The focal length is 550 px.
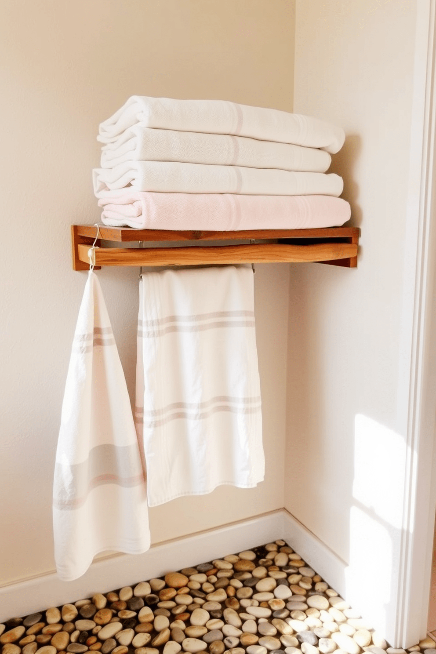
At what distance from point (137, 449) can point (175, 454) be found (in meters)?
0.11

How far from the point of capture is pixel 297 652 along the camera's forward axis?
1359 mm

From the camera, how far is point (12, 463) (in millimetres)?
1390

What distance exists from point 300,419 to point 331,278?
1.51 feet

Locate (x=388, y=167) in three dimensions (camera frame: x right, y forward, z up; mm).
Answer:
(397, 1286, 372)

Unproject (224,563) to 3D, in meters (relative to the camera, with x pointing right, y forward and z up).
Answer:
(0.02, 1.70, -0.73)

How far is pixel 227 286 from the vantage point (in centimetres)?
141

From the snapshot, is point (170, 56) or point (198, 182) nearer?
point (198, 182)

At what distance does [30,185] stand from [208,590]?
119cm

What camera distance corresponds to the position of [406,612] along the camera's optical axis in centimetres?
135

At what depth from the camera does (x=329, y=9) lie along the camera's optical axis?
1.43 m

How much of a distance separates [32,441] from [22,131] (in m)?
0.75

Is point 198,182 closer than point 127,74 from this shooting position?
Yes

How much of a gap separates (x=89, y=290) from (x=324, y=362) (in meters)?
0.70

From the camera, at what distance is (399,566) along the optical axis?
1335 millimetres

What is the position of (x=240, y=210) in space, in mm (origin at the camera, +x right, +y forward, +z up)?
(49, 1185, 250)

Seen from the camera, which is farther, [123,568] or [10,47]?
[123,568]

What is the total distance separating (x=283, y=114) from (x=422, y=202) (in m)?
0.37

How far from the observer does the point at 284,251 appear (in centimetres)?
131

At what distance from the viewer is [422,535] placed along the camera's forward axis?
133cm

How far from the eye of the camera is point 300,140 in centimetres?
127
